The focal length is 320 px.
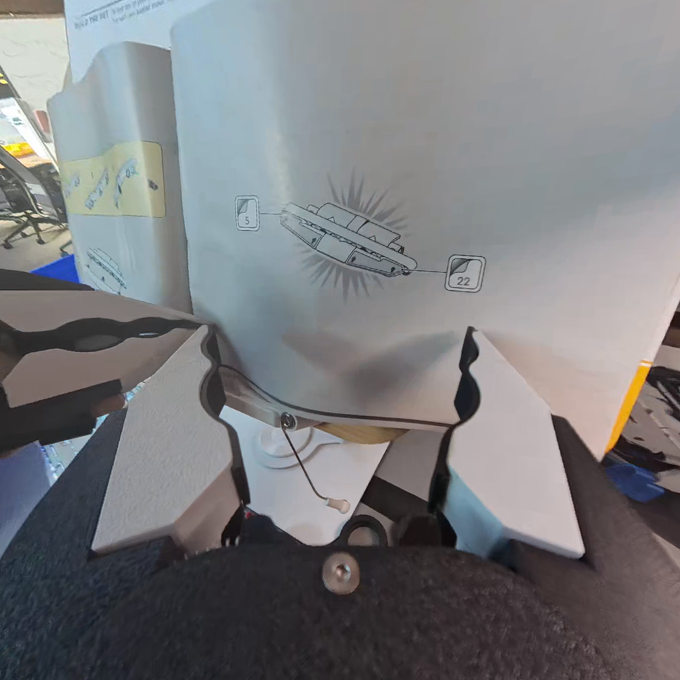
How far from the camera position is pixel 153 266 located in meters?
0.217

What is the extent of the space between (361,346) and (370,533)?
0.210 m

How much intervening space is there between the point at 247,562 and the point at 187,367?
0.220 feet

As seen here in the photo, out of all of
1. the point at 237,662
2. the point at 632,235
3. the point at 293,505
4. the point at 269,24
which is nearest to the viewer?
the point at 237,662

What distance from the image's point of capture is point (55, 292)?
169 millimetres

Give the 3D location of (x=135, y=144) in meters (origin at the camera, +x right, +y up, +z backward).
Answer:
(-0.123, 0.117, -0.197)

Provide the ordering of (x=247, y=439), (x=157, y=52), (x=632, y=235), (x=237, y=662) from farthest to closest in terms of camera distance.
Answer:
(x=247, y=439), (x=157, y=52), (x=632, y=235), (x=237, y=662)

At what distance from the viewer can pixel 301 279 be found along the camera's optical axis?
6.87 inches

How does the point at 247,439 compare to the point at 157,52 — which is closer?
the point at 157,52

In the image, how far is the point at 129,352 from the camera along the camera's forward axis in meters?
0.172

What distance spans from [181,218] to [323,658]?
0.751ft

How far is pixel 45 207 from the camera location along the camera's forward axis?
2798 millimetres

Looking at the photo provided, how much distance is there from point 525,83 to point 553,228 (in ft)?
0.171

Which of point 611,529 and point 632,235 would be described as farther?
point 632,235

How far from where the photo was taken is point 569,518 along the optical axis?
59 mm

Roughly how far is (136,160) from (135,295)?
0.302ft

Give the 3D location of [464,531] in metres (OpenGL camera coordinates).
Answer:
(0.028, -0.043, -0.069)

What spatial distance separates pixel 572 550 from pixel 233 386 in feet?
0.649

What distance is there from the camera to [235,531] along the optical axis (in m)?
0.249

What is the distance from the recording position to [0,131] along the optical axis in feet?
10.759

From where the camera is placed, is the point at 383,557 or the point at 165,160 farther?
the point at 165,160

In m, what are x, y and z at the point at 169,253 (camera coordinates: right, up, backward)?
(-0.113, 0.056, -0.212)

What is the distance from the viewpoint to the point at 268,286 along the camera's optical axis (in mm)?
185
